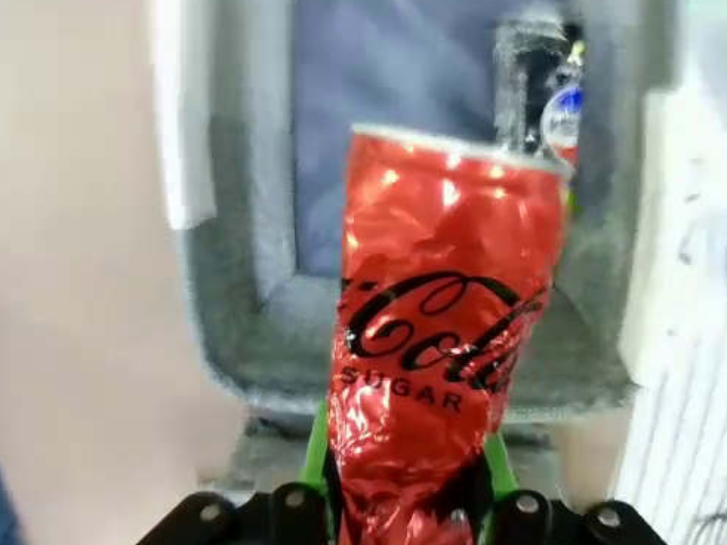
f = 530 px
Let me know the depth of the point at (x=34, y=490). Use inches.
13.7
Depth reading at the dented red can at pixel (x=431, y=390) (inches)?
4.4
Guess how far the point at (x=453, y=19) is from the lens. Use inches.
10.6
